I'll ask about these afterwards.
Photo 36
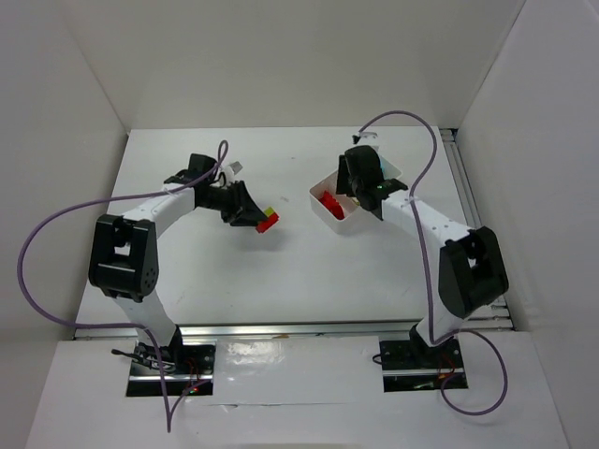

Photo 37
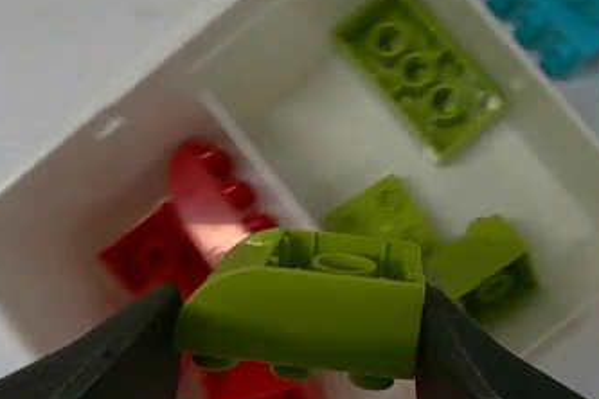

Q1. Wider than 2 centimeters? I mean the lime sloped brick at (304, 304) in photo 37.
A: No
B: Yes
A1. B

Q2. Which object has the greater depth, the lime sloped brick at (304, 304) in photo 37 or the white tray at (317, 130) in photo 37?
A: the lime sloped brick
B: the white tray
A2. B

